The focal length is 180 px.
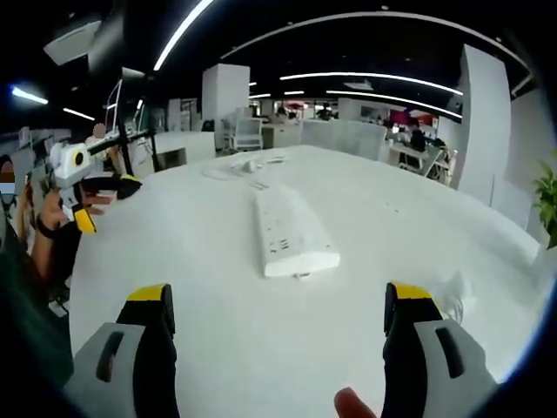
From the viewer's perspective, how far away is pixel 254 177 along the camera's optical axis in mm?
512

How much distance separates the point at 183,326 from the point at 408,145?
3.429 meters

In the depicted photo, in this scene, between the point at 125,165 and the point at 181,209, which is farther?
the point at 125,165

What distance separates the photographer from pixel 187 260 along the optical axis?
0.217 metres

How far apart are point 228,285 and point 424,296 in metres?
0.186

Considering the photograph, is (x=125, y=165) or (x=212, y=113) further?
(x=212, y=113)

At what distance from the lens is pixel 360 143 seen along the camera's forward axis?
1.030 metres

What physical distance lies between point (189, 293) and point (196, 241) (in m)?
0.094

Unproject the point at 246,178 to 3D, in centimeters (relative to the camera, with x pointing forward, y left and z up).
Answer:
(49.7, 8.6, 8.1)

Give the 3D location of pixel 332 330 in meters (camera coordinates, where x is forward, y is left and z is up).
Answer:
(0.142, -0.051, -0.116)

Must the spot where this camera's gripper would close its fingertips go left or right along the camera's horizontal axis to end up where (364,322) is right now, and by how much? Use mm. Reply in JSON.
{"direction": "right", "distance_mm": 76}

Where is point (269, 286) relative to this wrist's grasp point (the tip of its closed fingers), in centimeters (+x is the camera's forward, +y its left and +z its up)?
(6.3, 2.1, -3.2)

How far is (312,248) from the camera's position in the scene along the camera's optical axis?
0.690ft

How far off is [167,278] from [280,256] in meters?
0.144

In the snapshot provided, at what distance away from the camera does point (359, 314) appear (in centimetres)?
15.4

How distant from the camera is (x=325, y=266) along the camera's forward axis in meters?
0.212

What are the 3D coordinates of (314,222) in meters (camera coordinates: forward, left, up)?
(0.256, -0.052, -0.020)

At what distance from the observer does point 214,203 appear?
0.364m

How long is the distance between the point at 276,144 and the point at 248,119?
26.29 inches

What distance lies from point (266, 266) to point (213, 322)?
0.085 meters

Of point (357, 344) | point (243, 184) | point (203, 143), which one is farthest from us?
point (203, 143)

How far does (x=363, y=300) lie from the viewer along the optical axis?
0.555 feet

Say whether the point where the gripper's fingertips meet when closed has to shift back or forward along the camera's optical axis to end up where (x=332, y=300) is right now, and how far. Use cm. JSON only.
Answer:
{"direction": "forward", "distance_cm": 4.7}

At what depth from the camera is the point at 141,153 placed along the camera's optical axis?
4.828ft

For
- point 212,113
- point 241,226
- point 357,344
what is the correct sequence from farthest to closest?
point 212,113, point 241,226, point 357,344

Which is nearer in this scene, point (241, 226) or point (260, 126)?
point (241, 226)

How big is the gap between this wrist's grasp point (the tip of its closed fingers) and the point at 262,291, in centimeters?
7.3
